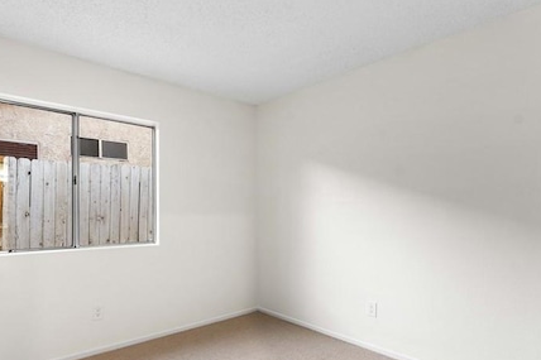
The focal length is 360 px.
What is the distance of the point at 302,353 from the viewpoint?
2.98 meters

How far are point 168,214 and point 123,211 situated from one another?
0.42 m

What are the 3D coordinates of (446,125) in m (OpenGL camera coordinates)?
(1.27, 0.39, -2.82)

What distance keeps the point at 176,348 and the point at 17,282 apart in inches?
54.3

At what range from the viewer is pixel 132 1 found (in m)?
2.16

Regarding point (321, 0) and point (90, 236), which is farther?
point (90, 236)

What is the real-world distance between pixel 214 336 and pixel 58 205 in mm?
1828

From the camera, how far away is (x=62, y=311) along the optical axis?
259 centimetres

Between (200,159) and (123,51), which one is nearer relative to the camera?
(123,51)

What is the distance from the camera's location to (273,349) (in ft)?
9.97

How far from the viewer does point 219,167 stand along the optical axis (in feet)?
12.7

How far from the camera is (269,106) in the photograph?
417 cm

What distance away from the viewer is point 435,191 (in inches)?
112

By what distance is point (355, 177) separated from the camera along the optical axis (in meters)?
3.32

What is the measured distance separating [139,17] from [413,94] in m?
2.11

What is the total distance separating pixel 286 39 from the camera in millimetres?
2768

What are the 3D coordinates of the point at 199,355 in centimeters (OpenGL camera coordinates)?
(-59, -145, -283)

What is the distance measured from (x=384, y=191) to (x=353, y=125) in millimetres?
669

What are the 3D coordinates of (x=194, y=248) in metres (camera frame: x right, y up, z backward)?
(-0.79, -0.70, -3.57)

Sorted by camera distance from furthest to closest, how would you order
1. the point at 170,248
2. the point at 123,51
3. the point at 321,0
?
the point at 170,248 > the point at 123,51 > the point at 321,0

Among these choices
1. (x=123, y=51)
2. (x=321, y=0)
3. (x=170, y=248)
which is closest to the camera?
(x=321, y=0)

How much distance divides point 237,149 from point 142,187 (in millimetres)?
1195
